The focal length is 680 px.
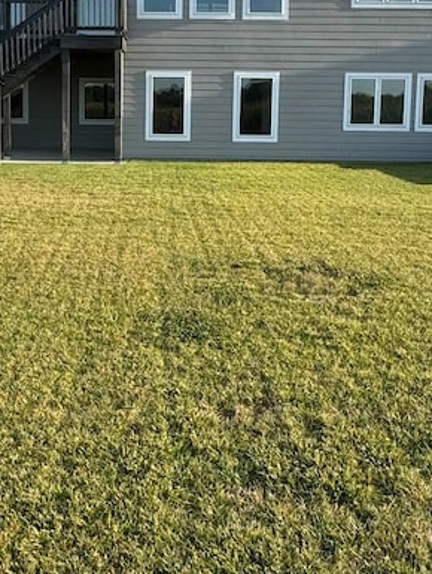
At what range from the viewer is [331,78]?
15842mm

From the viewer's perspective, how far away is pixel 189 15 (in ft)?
49.3

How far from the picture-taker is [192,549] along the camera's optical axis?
2.67 meters

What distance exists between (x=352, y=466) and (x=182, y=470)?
77 cm

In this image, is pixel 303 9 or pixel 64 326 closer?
pixel 64 326

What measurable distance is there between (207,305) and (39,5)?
44.6ft

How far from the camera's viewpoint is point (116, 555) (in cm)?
261

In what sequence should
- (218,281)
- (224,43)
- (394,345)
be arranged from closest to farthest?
(394,345), (218,281), (224,43)

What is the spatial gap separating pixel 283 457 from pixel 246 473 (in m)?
0.23

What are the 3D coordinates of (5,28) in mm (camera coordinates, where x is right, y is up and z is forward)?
(-4844, 5945, 14529)

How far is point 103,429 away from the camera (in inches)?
135

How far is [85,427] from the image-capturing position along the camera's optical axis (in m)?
3.43

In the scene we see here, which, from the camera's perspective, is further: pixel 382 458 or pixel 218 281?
pixel 218 281

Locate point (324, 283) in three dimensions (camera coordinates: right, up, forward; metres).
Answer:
(0.89, 0.06, 5.81)

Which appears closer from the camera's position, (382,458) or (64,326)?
(382,458)

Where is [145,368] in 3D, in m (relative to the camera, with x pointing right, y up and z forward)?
(-0.43, -0.46, 4.08)

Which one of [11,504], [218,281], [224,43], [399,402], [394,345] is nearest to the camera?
[11,504]

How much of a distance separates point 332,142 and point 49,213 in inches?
374

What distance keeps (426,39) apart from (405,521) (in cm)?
1512

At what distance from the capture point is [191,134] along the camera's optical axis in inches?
619

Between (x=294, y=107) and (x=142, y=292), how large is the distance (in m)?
11.6

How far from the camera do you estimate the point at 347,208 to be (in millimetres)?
9398

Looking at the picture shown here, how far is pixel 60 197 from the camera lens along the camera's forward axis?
9.71m
